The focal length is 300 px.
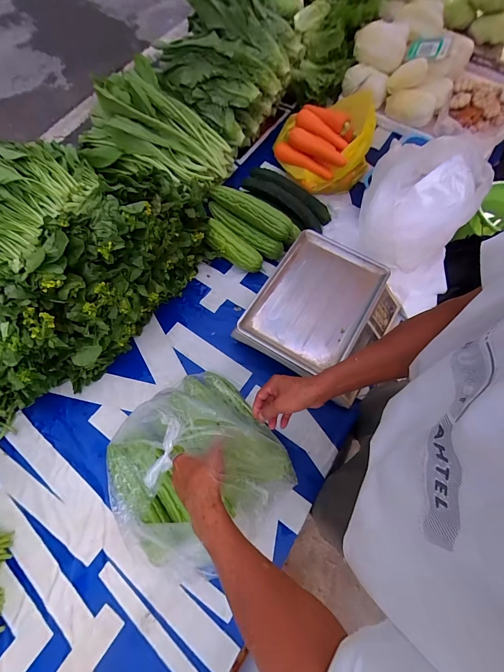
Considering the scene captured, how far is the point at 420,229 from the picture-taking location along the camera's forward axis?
2.529 ft

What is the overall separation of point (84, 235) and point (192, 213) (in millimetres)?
290

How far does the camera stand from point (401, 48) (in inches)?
41.23

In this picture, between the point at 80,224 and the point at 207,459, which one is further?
the point at 80,224

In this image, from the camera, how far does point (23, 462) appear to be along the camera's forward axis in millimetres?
664

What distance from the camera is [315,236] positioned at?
774 millimetres

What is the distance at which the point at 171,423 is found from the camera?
53.0cm

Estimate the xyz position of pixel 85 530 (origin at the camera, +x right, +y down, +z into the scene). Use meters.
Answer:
(-0.339, 0.397, 0.614)

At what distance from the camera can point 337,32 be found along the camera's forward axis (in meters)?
1.063

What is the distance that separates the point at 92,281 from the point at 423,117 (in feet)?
4.107

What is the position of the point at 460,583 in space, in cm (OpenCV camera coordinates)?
(12.4, 14.8, 18.0)

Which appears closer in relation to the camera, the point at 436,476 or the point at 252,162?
the point at 436,476

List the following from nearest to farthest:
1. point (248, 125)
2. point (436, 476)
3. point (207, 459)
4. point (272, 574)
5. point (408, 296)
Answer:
point (436, 476), point (272, 574), point (207, 459), point (408, 296), point (248, 125)

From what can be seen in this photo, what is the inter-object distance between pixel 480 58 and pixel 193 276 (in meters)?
1.439

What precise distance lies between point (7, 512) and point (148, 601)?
0.345m

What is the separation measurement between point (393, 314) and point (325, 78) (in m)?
0.956

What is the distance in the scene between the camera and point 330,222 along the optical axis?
0.881 m

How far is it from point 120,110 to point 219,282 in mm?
535

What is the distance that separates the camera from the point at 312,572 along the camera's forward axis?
110.3cm

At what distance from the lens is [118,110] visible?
32.47 inches

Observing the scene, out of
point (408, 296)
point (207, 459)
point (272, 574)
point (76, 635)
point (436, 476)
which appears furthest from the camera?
point (408, 296)

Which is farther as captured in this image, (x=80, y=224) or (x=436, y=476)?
(x=80, y=224)

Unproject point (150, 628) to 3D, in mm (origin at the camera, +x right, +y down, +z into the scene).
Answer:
(-189, 544, 560)
